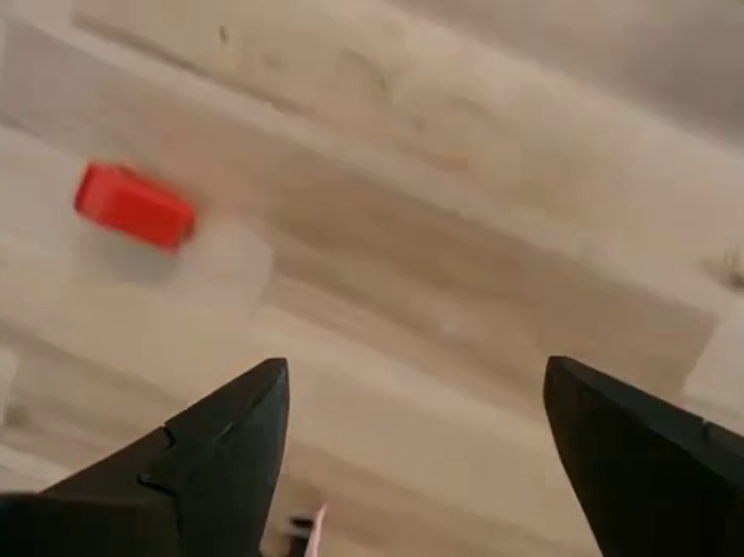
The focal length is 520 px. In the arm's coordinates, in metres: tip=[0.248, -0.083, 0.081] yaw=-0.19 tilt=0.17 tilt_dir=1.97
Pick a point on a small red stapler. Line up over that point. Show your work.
Small red stapler: at (135, 205)
Spot straight below the gripper: (426, 284)
Offset right in the picture ≈ -0.103 m
Offset up in the picture ≈ 0.031 m
Picture right, in the arm's axes = (cos(yaw), sin(yaw)) = (cos(-0.19), sin(-0.19)) = (0.982, -0.189)
Picture up, in the arm's axes = (-sin(yaw), cos(yaw)) = (0.189, 0.982)
Move = offset right × picture right + offset up × picture up = -0.103 × (0.982, -0.189) + 0.031 × (0.189, 0.982) = (-0.095, 0.050) m
New position = tip + move = (0.248, -0.083) + (-0.095, 0.050) = (0.153, -0.033) m
Length of the move = √((-0.095)² + 0.050²) = 0.107 m
Lined up before moving (within 0.02 m)? 0.107 ≥ 0.02, so no
